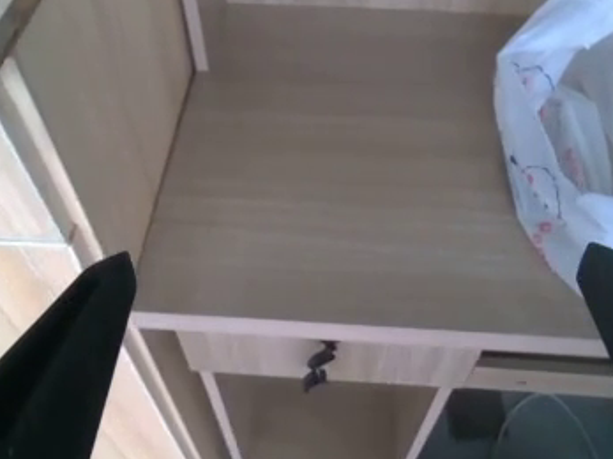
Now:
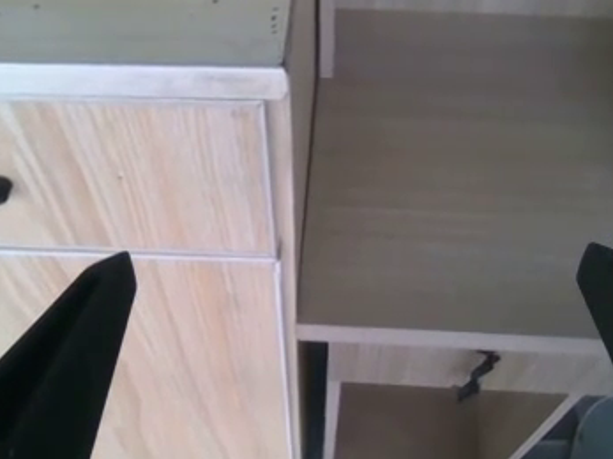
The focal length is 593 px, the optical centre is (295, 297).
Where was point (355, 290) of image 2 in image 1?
[192, 278]
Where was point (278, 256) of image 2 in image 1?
[69, 241]
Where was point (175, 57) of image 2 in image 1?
out of view
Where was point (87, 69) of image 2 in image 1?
out of view
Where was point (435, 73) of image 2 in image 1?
[313, 67]
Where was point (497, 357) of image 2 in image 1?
[335, 346]
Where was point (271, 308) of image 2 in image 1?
hidden
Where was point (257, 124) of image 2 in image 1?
out of view
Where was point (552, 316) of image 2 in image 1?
[381, 306]
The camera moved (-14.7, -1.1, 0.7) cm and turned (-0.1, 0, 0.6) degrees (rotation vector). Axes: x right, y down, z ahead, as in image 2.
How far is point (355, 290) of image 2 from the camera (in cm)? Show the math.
In image 1: (192, 278)
Lens distortion: small
Without the rotation = (192, 278) rotated by (0.1, 0, -0.6) degrees = (192, 278)
Parallax in x = 192 - 355 = -163 px
Pixels from centre = 192 - 295 = -103 px
Depth = (focal length · move right - pixels from centre · move ahead) / parallax = (593 · (-14.7) - (-103) · 0.7) / (-163) = (-8717.1 - (-72.1)) / (-163) = -8645 / (-163) = 53.0 cm
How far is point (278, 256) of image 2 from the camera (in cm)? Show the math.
In image 1: (69, 241)
Lens distortion: small
Without the rotation = (69, 241) rotated by (0.1, 0, -0.6) degrees = (68, 242)
Parallax in x = 68 - 278 = -210 px
Pixels from centre = 68 - 295 = -227 px
Depth = (focal length · move right - pixels from centre · move ahead) / parallax = (593 · (-14.7) - (-227) · 0.7) / (-210) = (-8717.1 - (-158.9)) / (-210) = -8558.2 / (-210) = 40.8 cm
